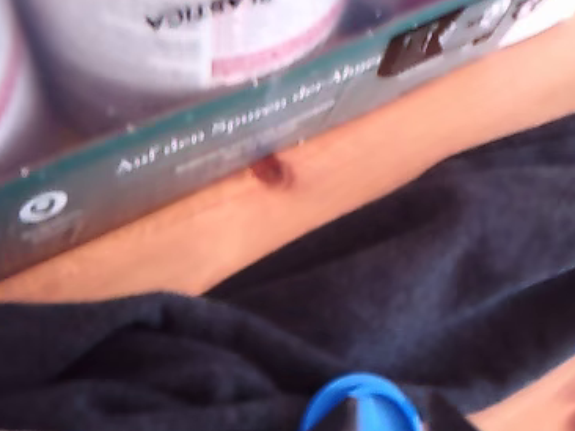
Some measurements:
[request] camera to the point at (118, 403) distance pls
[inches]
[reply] about 6.5 in
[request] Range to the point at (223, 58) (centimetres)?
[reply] about 18.3 cm
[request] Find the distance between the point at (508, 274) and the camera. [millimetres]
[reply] about 204 mm
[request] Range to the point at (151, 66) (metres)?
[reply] about 0.182 m
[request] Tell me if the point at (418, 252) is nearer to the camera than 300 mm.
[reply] yes
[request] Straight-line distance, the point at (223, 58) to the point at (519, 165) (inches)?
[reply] about 4.5 in
